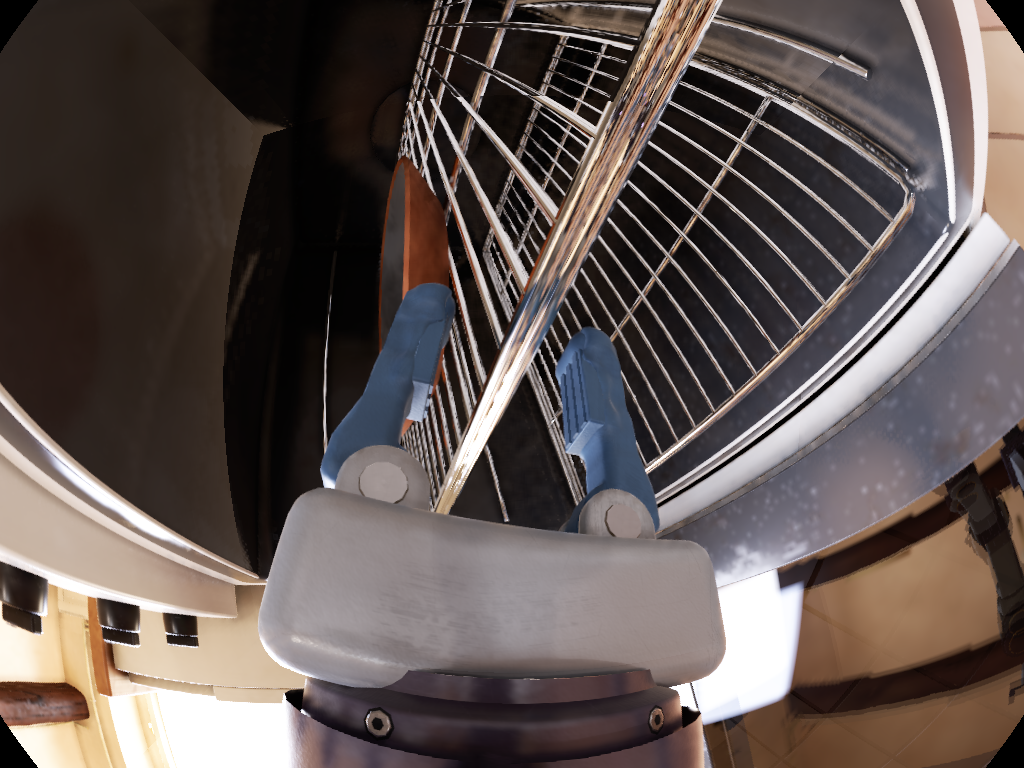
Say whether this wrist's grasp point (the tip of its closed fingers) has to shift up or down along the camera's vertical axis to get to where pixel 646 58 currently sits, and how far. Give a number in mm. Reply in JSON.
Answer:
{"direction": "up", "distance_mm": 42}

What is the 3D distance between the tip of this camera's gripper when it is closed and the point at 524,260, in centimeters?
54.6

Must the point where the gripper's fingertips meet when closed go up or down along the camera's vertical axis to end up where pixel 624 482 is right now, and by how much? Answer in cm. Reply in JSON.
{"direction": "down", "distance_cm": 4.0}

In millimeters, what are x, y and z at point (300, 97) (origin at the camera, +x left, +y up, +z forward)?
(291, 394, 336)

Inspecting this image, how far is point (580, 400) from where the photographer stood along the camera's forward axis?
0.101 meters

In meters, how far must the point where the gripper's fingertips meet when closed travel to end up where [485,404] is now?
0.026

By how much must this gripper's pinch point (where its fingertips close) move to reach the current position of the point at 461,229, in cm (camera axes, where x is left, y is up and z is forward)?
(2.0, 4.8, 2.2)

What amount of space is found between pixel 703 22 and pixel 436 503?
24.3 centimetres

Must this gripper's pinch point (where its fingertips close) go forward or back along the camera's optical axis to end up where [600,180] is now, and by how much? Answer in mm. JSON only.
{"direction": "back", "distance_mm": 55}

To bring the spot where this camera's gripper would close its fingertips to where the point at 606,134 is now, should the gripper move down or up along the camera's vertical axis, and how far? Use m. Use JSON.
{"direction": "up", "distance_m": 0.032}

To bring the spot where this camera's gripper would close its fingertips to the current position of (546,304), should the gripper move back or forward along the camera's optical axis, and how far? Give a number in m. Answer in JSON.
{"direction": "back", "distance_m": 0.026}

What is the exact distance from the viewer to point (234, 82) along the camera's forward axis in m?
0.153

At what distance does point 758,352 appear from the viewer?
0.250 metres

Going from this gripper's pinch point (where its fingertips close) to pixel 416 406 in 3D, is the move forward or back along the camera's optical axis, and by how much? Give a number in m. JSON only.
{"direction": "back", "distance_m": 0.031}

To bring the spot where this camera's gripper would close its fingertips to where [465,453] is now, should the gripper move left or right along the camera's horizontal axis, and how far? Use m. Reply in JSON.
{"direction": "left", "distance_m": 0.019}

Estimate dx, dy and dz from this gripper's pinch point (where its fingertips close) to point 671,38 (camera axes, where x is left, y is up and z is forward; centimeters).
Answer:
(-3.0, 4.6, -8.1)

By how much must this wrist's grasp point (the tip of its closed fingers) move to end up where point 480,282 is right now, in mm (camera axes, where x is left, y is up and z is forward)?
(10, 19, 3)

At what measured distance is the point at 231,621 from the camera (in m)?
0.275
